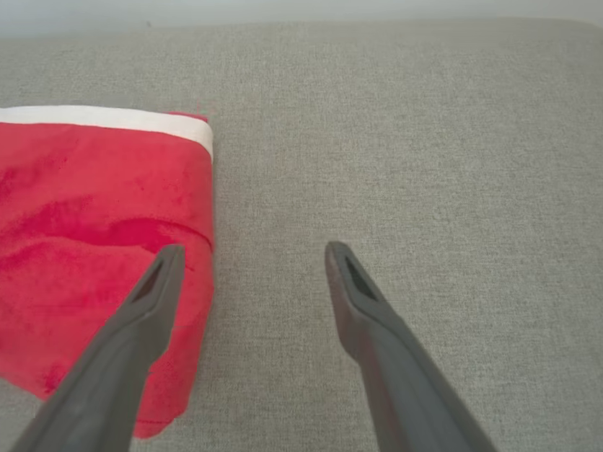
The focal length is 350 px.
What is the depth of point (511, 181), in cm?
22.2
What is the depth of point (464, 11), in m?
0.420
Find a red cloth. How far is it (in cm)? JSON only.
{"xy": [59, 193], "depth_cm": 18.9}
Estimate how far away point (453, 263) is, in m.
0.201
